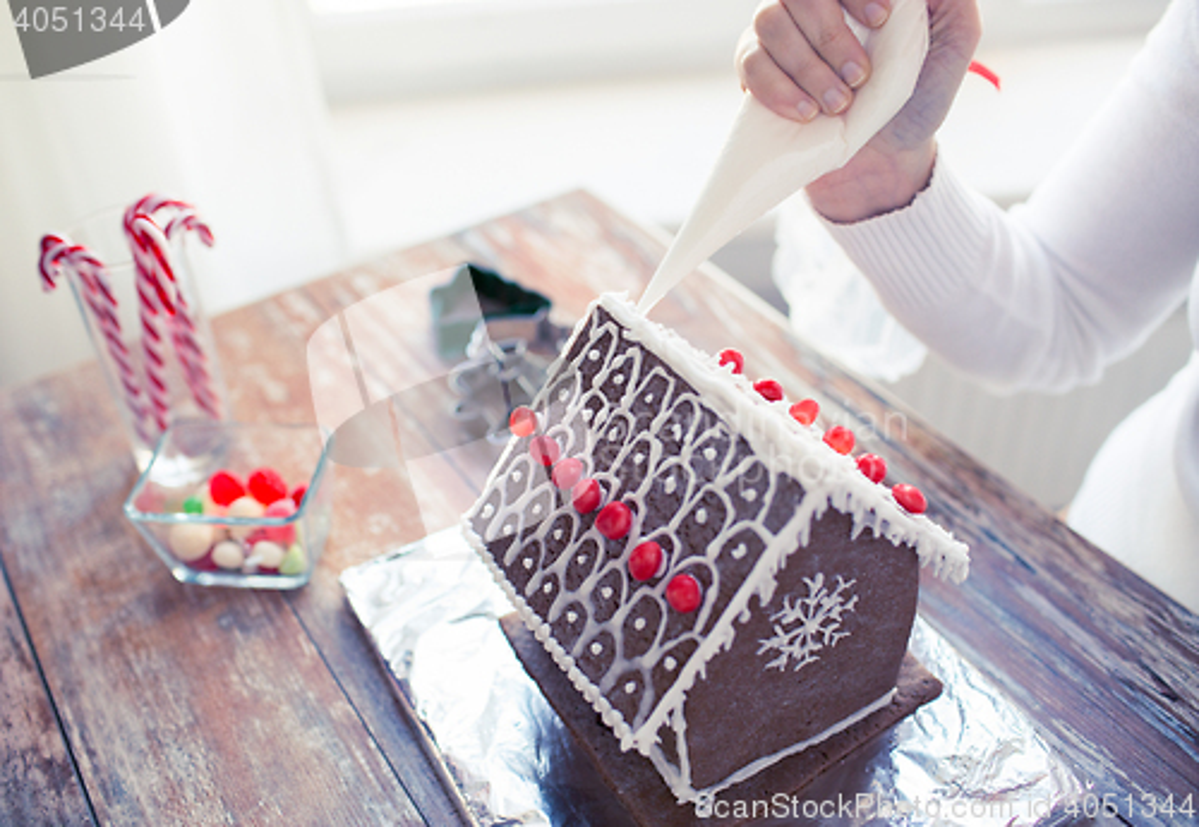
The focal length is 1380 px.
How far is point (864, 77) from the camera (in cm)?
63.2
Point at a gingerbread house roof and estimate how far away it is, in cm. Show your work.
Pixel: (677, 502)
Edges: (509, 593), (821, 435)
Apparent span = sqrt((821 - 509)**2 + (593 - 435)**2) = 350 px
True span ~ 15.5 cm
Distance = focal length * true span / apparent span = 1380 * 15.5 / 350 = 61.1 cm
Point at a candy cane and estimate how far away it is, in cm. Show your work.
Pixel: (169, 291)
Edges: (147, 197), (209, 415)
Apparent span = sqrt((209 - 147)**2 + (415 - 197)**2) = 227 px
True span ~ 13.0 cm
Distance = focal length * true span / apparent span = 1380 * 13.0 / 227 = 79.0 cm
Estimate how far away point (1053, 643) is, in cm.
71.3
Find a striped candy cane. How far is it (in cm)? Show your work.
Pixel: (152, 310)
Edges: (145, 216), (161, 430)
Apparent span = sqrt((161 - 145)**2 + (430 - 216)**2) = 215 px
True span ~ 12.3 cm
Distance = focal length * true span / apparent span = 1380 * 12.3 / 215 = 78.9 cm
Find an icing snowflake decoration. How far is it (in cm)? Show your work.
Pixel: (809, 624)
Edges: (766, 667), (850, 581)
Apparent span = sqrt((850 - 766)**2 + (667 - 581)**2) = 120 px
True span ~ 5.3 cm
Distance = focal length * true span / apparent span = 1380 * 5.3 / 120 = 61.0 cm
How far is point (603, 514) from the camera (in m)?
0.613
